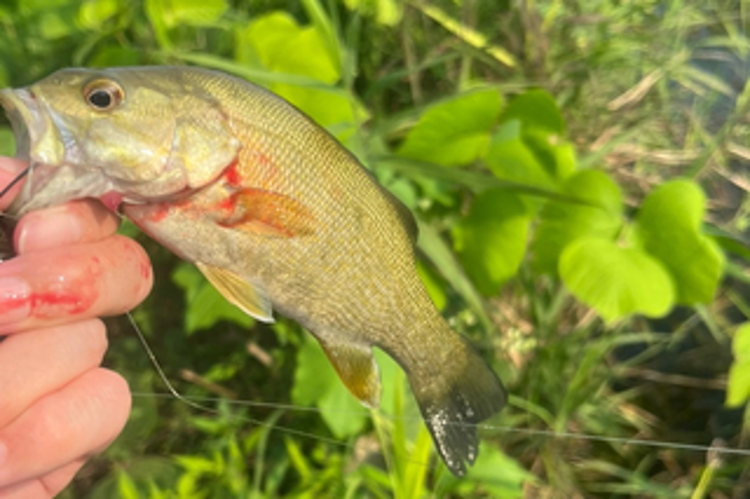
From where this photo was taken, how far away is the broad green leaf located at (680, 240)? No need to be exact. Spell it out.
Forty centimetres
